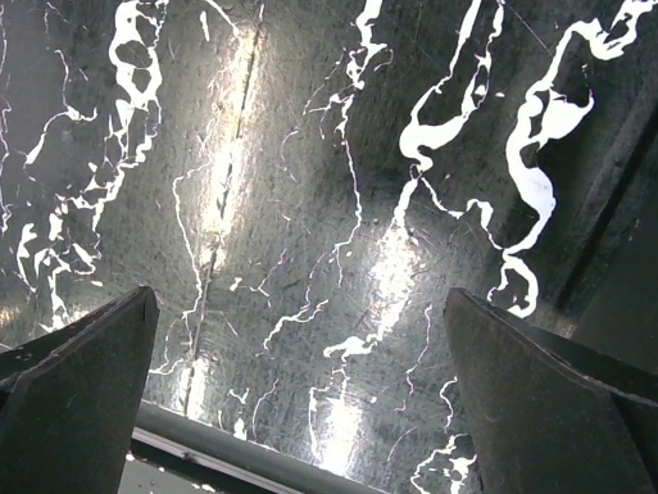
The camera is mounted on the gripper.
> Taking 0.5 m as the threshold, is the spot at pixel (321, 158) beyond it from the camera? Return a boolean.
false
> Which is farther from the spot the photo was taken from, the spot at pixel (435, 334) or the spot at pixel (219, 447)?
the spot at pixel (219, 447)
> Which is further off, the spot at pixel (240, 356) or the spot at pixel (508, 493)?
the spot at pixel (240, 356)
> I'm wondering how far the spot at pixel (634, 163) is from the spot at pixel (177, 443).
0.27 m
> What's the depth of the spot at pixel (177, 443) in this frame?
0.29 m
